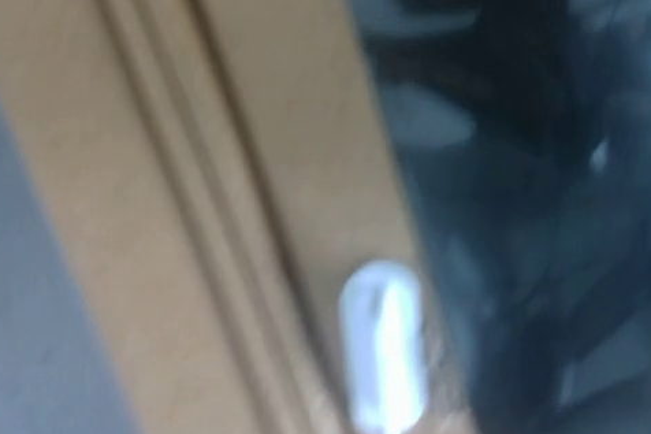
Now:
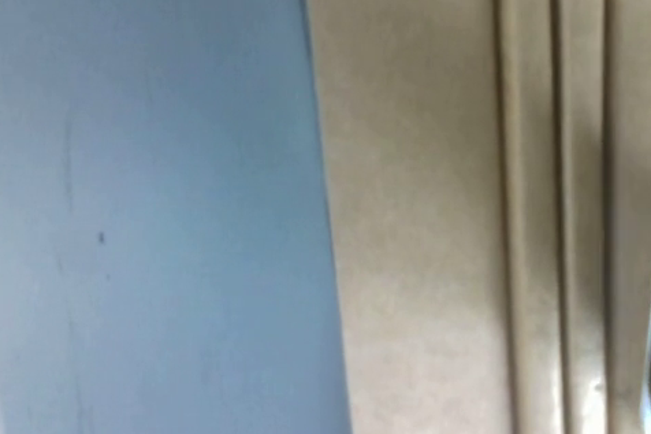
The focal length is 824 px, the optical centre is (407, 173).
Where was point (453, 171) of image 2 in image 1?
[191, 311]
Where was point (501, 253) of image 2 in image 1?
[243, 356]
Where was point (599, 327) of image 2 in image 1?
[326, 389]
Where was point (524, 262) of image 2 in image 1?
[260, 358]
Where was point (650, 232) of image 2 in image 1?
[336, 319]
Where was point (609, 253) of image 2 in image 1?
[315, 339]
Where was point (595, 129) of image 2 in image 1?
[277, 261]
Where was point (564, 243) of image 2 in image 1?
[283, 339]
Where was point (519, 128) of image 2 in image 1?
[225, 273]
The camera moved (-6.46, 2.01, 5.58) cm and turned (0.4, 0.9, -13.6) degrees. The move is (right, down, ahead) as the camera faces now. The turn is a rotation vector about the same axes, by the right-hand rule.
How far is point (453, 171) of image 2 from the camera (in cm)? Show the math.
Same point in image 1: (191, 311)
Lens distortion: small
With the camera's turn undone = (191, 311) rotated by (-0.4, -0.9, 13.6) degrees = (150, 261)
Parallax in x = 150 − 453 = -303 px
Pixels from centre = 150 − 407 = -257 px
Depth = (focal length × move right − pixels from centre × move ahead) ÷ parallax = (824 × (-6.46) − (-257) × 5.58) ÷ (-303) = (-5323.04 − (-1434.06)) ÷ (-303) = -3888.98 ÷ (-303) = 12.8 cm
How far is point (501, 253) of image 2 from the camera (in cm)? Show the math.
Same point in image 1: (243, 356)
Lens distortion: small
With the camera's turn undone = (243, 356) rotated by (-0.4, -0.9, 13.6) degrees = (190, 317)
Parallax in x = 190 − 501 = -311 px
Pixels from centre = 190 − 407 = -217 px
Depth = (focal length × move right − pixels from centre × move ahead) ÷ parallax = (824 × (-6.46) − (-217) × 5.58) ÷ (-311) = (-5323.04 − (-1210.86)) ÷ (-311) = -4112.18 ÷ (-311) = 13.2 cm
